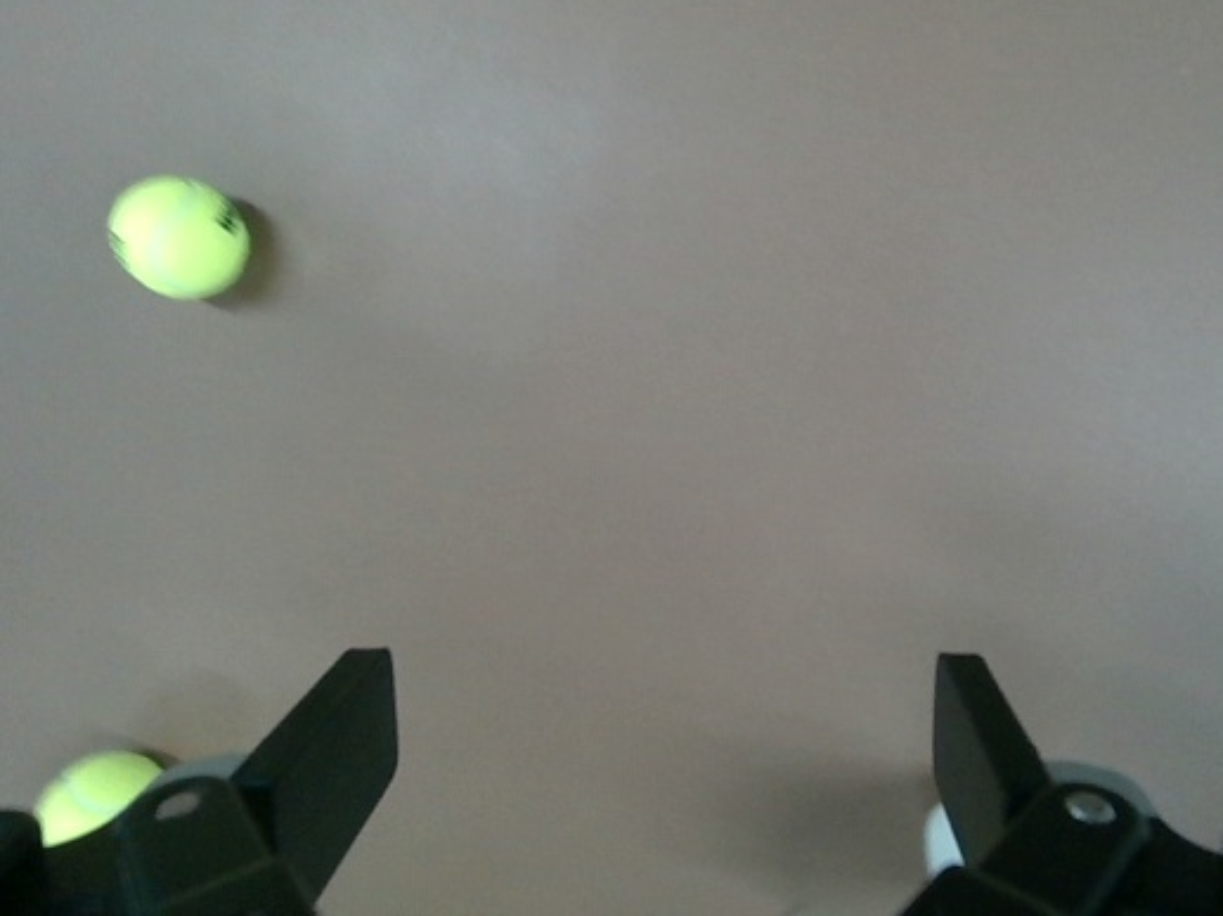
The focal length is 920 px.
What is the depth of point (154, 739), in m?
0.584
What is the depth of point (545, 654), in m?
0.558
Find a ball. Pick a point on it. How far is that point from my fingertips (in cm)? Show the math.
Where the fingertips would meet: pixel (664, 705), depth ≈ 16.4 cm
Ball: pixel (180, 240), depth ≈ 50.7 cm
Forward = object depth - fingertip depth = 50.7 - 16.4 = 34.3 cm
Right of the fingertips ≈ -29.1 cm
Down from the fingertips ≈ -12.8 cm
Straight-line distance = sqrt(forward^2 + right^2 + down^2) = sqrt(34.3^2 + (-29.1)^2 + (-12.8)^2) = 46.8 cm
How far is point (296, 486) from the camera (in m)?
0.565
